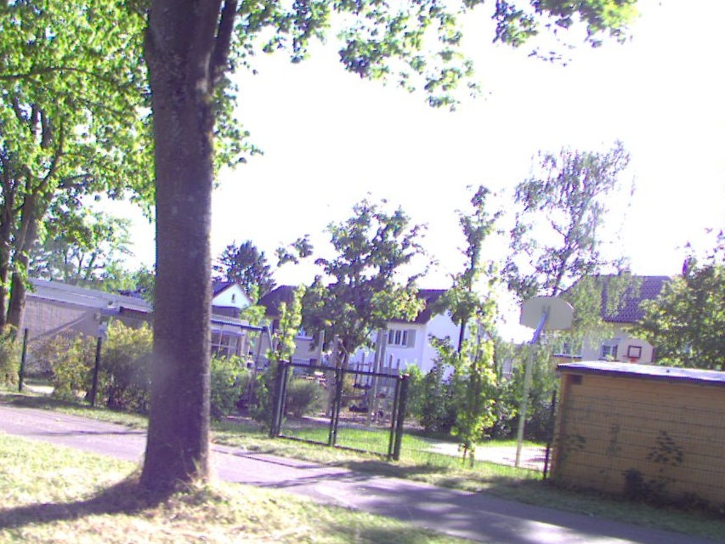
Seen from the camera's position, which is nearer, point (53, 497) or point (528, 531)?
point (53, 497)

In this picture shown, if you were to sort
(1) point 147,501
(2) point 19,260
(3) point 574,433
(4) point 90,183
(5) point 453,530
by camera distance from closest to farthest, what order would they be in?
1. (1) point 147,501
2. (5) point 453,530
3. (3) point 574,433
4. (2) point 19,260
5. (4) point 90,183

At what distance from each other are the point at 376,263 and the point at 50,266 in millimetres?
36968

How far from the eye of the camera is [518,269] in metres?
36.5

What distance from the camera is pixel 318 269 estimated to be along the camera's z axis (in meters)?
42.4

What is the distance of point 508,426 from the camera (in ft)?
89.9

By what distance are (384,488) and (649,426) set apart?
4.70m

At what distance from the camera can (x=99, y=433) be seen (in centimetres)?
1323

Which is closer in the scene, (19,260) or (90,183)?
(19,260)

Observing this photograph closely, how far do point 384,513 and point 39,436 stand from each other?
5869 millimetres

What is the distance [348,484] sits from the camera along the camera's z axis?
35.5 feet

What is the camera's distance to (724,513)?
39.5ft

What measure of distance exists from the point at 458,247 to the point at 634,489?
87.6 ft

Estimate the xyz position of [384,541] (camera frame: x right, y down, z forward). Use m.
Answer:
(0.18, 2.16, 6.91)

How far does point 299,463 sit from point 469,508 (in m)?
3.28

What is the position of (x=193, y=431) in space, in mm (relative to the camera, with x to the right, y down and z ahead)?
(-1466, 1318, 7058)

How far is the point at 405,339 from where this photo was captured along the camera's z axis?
6052cm

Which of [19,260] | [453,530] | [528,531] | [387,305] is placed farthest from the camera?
[387,305]

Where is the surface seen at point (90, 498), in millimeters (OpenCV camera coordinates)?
(-2344, 1864, 6863)

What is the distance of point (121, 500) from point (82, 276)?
6315 cm

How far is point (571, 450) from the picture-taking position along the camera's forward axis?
1321cm

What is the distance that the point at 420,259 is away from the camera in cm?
4075

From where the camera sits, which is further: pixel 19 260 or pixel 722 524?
pixel 19 260
